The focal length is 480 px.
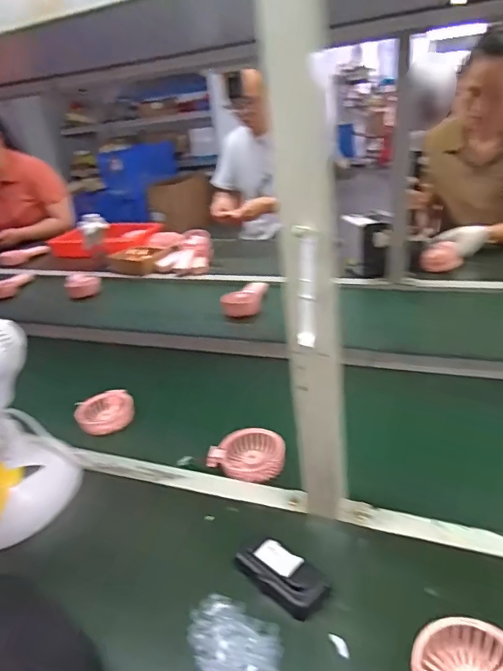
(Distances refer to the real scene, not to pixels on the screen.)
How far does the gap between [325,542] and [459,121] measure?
1236 mm

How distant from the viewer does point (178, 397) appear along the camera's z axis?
45.58 inches

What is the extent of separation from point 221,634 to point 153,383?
27.41 inches

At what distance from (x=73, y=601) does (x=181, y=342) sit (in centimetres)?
76.8

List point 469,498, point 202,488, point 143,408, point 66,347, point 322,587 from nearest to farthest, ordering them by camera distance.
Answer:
point 322,587, point 469,498, point 202,488, point 66,347, point 143,408

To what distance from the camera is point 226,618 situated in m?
0.471

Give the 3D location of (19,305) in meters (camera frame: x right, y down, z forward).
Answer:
(-0.736, -0.095, 1.518)

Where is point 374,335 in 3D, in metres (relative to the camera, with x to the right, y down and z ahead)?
(0.342, -0.001, 1.333)

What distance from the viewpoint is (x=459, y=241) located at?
1.317 m

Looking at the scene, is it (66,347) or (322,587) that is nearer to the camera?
(322,587)

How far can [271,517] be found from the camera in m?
0.584

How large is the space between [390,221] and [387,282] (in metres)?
0.152

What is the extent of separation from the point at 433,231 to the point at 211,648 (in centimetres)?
139.3

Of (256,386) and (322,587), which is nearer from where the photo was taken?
(322,587)

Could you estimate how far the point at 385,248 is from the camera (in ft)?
4.006

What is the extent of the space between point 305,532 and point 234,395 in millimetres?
714

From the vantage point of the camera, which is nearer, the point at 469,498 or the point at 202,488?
the point at 469,498

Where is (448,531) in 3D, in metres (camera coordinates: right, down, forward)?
(0.226, 0.225, 0.551)

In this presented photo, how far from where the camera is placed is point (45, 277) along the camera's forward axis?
1574 millimetres

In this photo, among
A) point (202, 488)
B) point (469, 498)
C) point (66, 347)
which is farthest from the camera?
point (66, 347)

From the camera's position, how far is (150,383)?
1.093m

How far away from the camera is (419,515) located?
574mm

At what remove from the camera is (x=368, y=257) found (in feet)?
4.141
